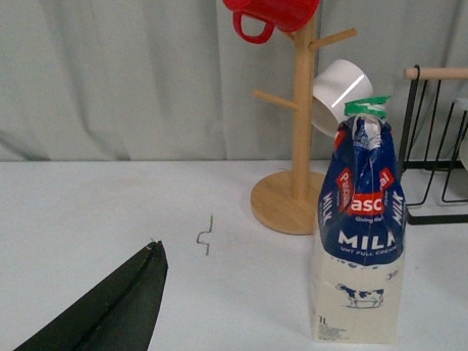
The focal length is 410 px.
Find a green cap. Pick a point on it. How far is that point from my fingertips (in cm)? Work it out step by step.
Where the fingertips would meet: at (324, 246), depth ≈ 10.2 cm
Green cap: at (373, 105), depth ≈ 28.9 cm
Ahead = object depth − fingertip depth = 28.9 − 10.2 = 18.7 cm
Right of the fingertips ≈ 5.2 cm
Down from the fingertips ≈ -6.0 cm
Distance = √(ahead² + right² + down²) = √(18.7² + 5.2² + (-6.0)²) = 20.3 cm
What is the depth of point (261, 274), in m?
0.43
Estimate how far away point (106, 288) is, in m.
0.08
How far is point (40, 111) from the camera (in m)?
0.55
